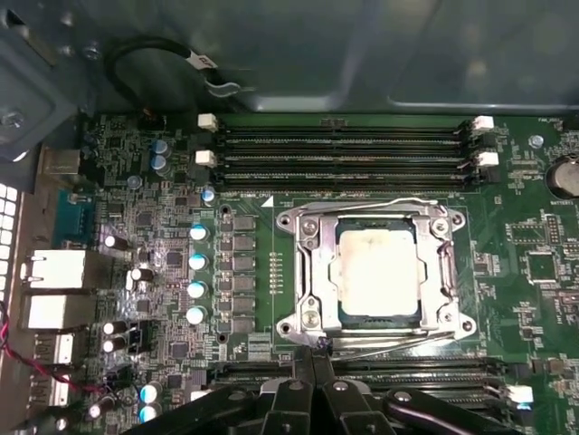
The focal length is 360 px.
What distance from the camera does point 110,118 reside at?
0.204m

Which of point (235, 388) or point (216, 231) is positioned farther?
point (216, 231)

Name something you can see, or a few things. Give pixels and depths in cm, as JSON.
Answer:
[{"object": "cpu", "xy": [378, 272], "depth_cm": 18.3}]

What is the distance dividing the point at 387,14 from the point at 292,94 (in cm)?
6.9

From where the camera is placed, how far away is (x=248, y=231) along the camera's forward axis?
7.51 inches

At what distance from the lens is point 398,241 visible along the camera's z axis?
18.6 cm

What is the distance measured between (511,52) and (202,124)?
0.150m

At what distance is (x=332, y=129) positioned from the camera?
7.97 inches

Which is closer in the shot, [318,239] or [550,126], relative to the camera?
[318,239]

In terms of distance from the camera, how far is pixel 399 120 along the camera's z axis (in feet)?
0.680

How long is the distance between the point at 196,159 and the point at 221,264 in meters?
0.055

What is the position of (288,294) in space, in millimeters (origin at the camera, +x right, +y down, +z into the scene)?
(0, 37, 187)

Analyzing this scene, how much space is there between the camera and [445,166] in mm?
200

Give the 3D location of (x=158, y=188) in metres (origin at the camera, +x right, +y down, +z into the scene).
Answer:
(-0.071, -0.019, 0.197)

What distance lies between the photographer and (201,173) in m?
0.179

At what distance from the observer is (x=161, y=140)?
0.193 m

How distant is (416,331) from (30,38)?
0.202m
